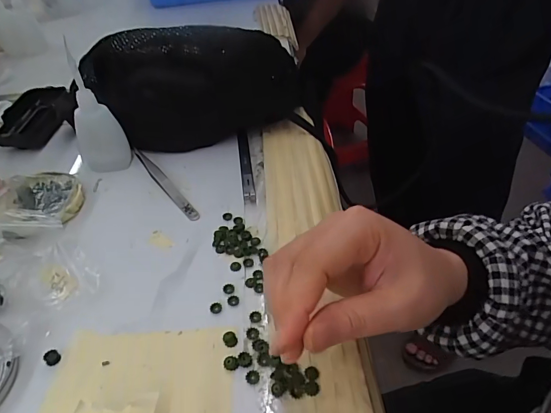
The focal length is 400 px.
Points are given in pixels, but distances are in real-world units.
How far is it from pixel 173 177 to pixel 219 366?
0.20 metres

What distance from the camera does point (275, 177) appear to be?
364 millimetres

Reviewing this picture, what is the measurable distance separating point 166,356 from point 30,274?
0.442ft

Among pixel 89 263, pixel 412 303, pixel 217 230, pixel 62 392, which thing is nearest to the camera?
pixel 412 303

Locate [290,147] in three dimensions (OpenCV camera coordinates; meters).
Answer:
(0.016, -0.061, 0.411)

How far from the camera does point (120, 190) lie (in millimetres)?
379

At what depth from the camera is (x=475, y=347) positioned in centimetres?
25.9

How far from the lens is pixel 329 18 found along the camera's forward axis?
1087mm

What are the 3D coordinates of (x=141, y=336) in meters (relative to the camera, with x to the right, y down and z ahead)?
(-0.089, 0.086, 0.262)

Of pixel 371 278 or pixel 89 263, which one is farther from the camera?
pixel 89 263

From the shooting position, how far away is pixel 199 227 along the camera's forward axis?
1.106 ft

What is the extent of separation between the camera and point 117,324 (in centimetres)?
26.8

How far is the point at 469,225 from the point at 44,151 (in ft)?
1.44

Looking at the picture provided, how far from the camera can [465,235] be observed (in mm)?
272

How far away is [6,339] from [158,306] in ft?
0.32

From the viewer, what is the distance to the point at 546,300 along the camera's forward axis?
30.2cm

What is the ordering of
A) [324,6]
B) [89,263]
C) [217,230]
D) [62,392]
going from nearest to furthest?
[62,392]
[89,263]
[217,230]
[324,6]

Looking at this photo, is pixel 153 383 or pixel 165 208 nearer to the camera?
pixel 153 383

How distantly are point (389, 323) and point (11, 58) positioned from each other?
0.76 metres

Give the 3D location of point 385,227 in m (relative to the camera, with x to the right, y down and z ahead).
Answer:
(0.058, 0.011, 0.211)

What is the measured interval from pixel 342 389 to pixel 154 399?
0.346 ft

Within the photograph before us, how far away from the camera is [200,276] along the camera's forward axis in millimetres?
297

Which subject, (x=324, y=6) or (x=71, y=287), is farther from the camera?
(x=324, y=6)
